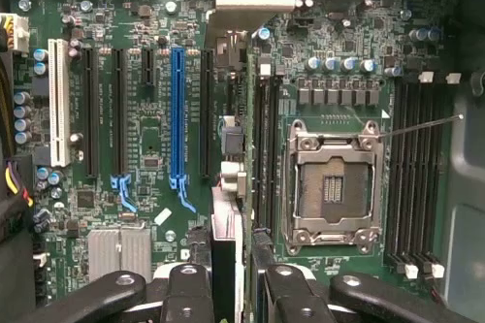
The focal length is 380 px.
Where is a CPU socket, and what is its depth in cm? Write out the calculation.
Pixel: (334, 185)
Opposite edges: (330, 245), (333, 134)
Apparent span = √((333 - 330)² + (245 - 134)²) = 111 px
True span ≈ 8.4 cm
Distance from the camera = focal length · true span / apparent span = 380 · 8.4 / 111 = 28.8 cm
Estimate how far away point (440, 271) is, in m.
0.278
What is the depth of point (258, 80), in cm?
26.7
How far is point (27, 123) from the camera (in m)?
0.265
